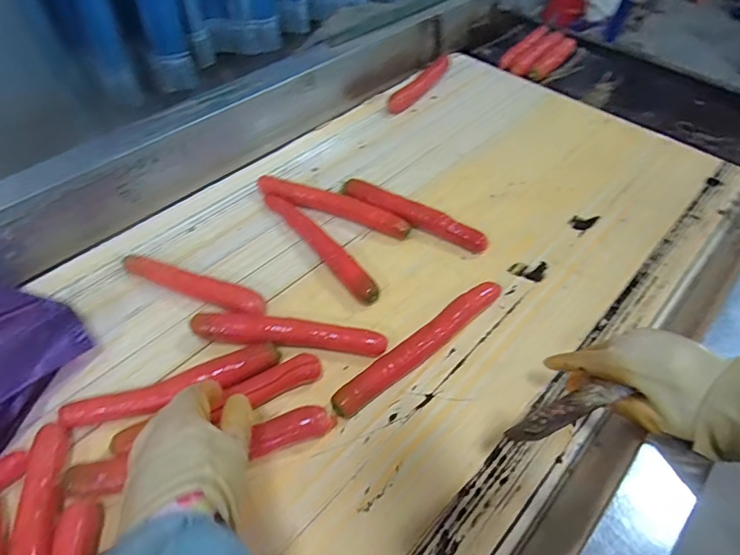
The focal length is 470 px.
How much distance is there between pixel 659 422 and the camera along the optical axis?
1.330 feet

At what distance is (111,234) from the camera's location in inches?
27.22

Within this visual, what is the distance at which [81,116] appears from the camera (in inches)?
53.61

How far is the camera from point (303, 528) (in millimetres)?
462

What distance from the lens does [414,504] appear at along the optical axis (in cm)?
47.7

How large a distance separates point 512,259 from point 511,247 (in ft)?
0.062

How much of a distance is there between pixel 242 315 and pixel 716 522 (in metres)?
1.612

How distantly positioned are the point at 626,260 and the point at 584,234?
2.74 inches

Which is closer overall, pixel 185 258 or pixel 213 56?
pixel 185 258

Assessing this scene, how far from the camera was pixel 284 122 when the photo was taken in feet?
2.830

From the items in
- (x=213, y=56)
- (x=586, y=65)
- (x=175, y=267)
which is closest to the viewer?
(x=175, y=267)

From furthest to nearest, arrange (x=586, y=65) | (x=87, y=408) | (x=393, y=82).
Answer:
1. (x=586, y=65)
2. (x=393, y=82)
3. (x=87, y=408)

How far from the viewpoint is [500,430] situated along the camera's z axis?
20.77 inches

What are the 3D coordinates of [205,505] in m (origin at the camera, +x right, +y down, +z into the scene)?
(-0.111, 0.154, 0.319)

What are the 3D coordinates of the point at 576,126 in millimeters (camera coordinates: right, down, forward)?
(383, -280, 876)

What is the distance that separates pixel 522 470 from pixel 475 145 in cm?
57.8

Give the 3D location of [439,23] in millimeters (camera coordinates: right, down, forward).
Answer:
(148, -537, 999)

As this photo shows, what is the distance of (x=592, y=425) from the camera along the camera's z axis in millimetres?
521

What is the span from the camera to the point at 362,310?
24.76 inches

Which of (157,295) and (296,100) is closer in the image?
(157,295)

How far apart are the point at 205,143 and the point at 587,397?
65.0cm

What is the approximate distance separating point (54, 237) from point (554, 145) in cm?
82.6

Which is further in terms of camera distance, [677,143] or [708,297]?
[677,143]
